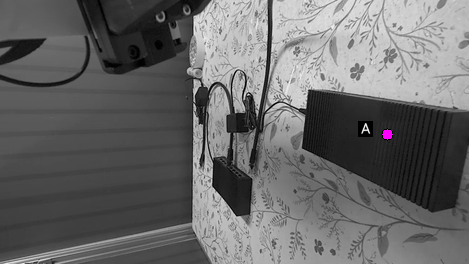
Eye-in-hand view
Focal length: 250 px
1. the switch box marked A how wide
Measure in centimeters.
6.5 cm
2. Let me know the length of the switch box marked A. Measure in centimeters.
14.2 cm
